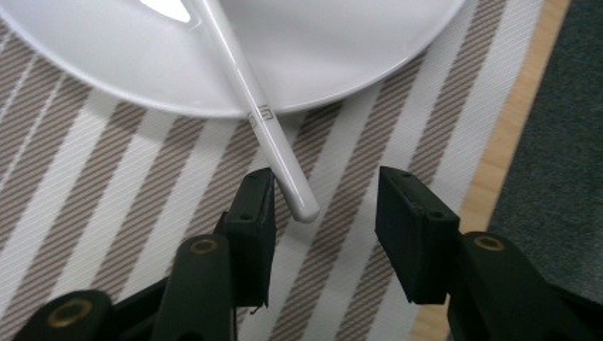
Input: camera to the surface at (403, 93) distance pls
Round it. Write numbers in words.
Output: Twelve centimetres
Input: Which is farther from the spot the photo was taken from, the surface at (266, 37) or the surface at (593, 201)?
Output: The surface at (593, 201)
Input: How far off is the surface at (88, 108) from whoever took this picture? Round it. Write numbers in words.
Output: Twelve centimetres
Input: What is the range offset of the surface at (588, 125) behind the surface at (278, 250)? Round it. Write numbers in words.
Output: Sixty-five centimetres
Input: What's the spatial distance between the surface at (588, 125) and the surface at (403, 93)? Round it. Write numbers in words.
Output: Ninety-four centimetres
